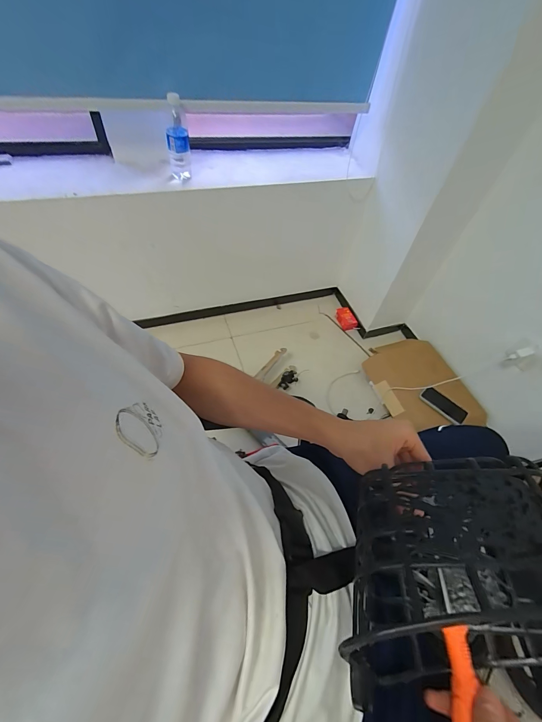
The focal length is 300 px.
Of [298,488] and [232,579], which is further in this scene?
[298,488]

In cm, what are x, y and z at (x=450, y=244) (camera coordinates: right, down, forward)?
(69.7, -45.2, 117.7)

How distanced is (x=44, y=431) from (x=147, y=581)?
0.381ft

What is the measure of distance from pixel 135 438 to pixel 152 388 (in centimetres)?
5.7

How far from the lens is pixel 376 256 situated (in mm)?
1336

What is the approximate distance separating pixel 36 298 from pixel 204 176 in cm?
97.3

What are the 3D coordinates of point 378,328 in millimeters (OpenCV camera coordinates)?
(500, -154, 1417)

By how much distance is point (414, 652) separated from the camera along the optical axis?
13.34 inches

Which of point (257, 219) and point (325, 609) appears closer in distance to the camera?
point (325, 609)

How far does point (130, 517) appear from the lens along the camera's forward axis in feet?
0.658

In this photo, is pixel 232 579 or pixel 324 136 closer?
pixel 232 579

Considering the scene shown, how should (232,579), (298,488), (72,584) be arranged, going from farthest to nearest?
1. (298,488)
2. (232,579)
3. (72,584)

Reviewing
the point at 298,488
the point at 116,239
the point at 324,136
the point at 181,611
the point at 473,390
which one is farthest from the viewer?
the point at 324,136

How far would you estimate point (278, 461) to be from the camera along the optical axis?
1.445ft

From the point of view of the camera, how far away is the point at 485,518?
0.770 ft

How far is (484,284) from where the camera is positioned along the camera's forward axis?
1.112 m

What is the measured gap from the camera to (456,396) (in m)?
1.069

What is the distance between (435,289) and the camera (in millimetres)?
1268

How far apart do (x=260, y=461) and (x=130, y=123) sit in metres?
1.045

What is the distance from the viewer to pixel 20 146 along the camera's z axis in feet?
2.999

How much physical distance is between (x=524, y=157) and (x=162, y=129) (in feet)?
3.541

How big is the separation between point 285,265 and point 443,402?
2.689 ft

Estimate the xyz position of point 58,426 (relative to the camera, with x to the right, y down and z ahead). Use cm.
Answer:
(-13.1, 4.0, 18.7)
